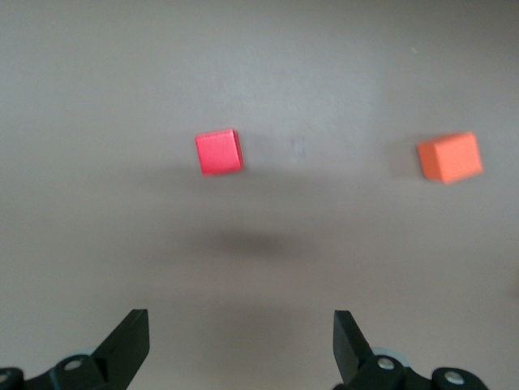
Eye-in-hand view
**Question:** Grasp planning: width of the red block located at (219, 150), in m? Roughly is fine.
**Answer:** 0.05

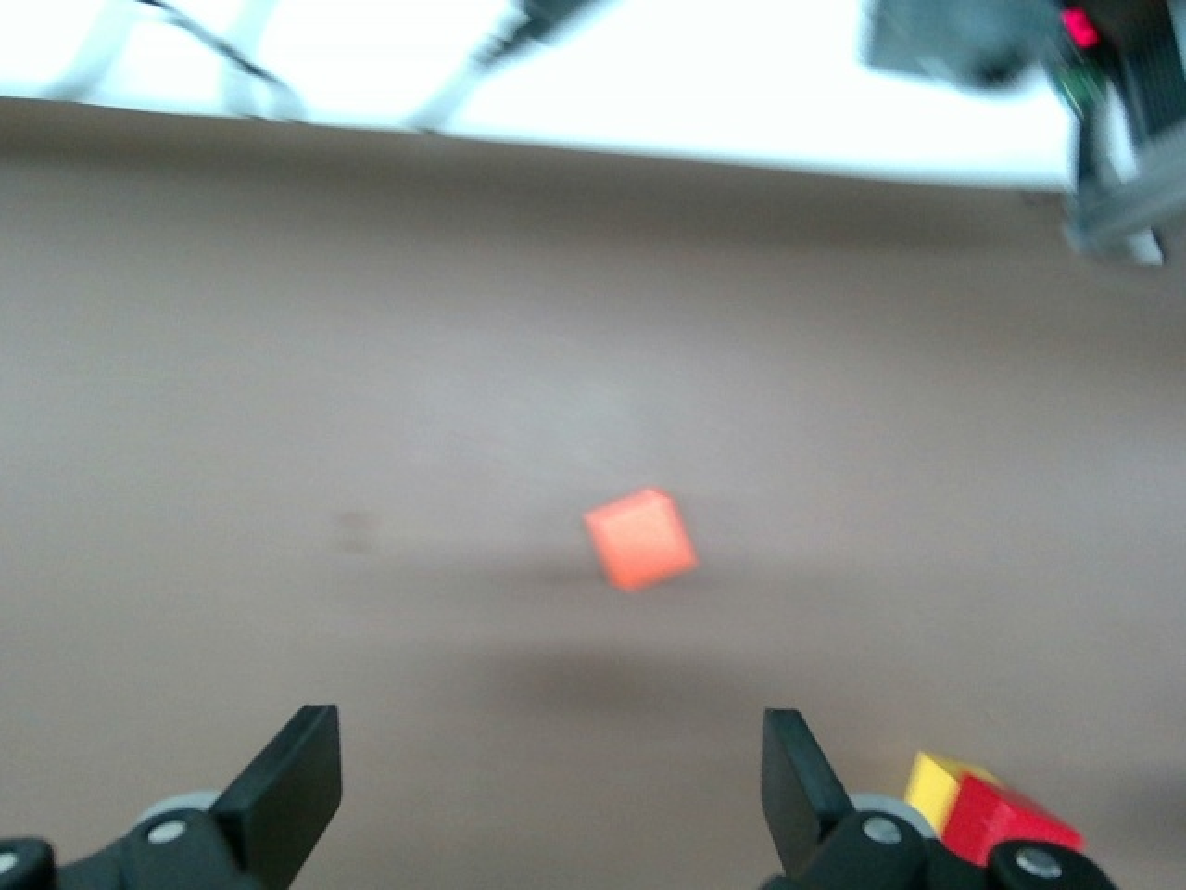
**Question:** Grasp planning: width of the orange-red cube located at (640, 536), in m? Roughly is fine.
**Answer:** 0.06

